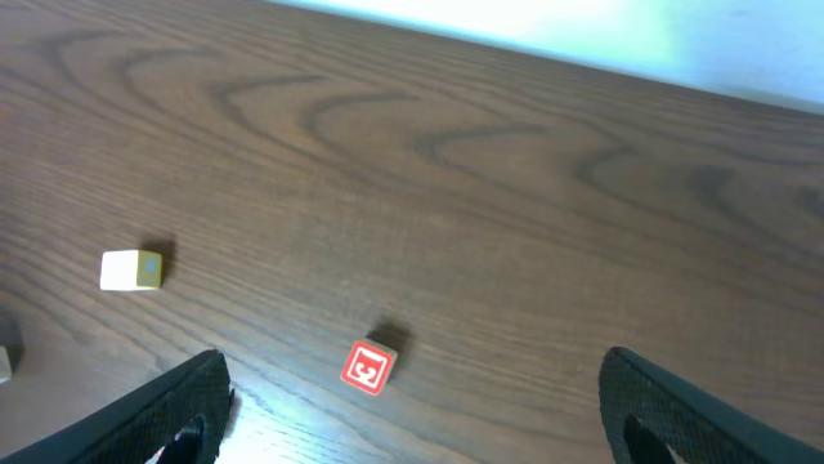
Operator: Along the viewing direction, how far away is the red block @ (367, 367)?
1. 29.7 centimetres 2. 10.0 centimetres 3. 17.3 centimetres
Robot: 1
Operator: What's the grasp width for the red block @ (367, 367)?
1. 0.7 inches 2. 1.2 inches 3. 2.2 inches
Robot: 2
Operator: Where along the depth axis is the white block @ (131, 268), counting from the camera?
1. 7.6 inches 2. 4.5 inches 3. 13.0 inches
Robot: 3
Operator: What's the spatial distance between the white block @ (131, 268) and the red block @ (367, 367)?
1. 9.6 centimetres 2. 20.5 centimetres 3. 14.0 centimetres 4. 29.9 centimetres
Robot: 2
